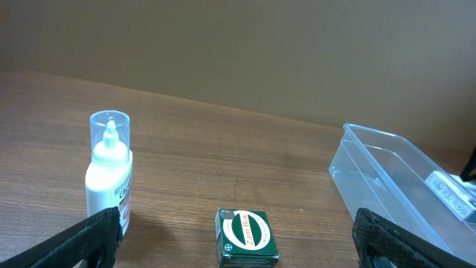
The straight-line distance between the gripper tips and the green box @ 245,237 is 7.2 inches.
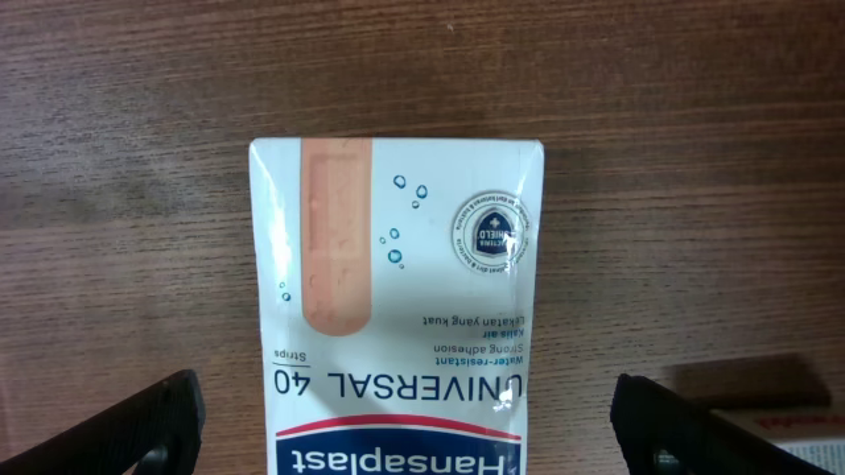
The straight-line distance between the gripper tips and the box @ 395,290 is 1.2 inches.
